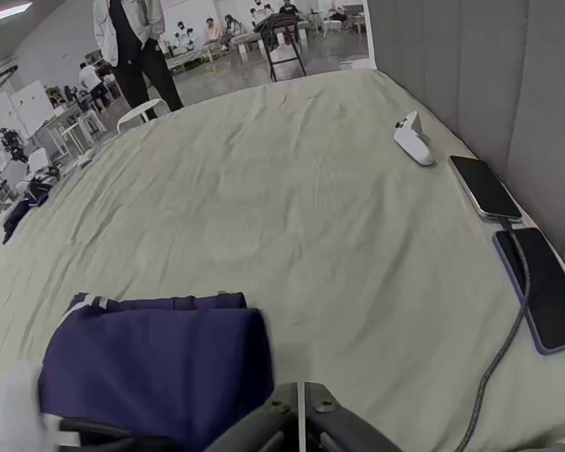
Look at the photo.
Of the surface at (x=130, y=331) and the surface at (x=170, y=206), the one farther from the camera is the surface at (x=170, y=206).
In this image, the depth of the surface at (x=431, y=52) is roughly 456 mm.
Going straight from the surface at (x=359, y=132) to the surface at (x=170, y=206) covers 391 mm.
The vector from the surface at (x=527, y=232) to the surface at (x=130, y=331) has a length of 461 mm.
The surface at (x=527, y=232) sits 257 mm from the camera.
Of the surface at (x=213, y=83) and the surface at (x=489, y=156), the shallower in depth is the surface at (x=489, y=156).
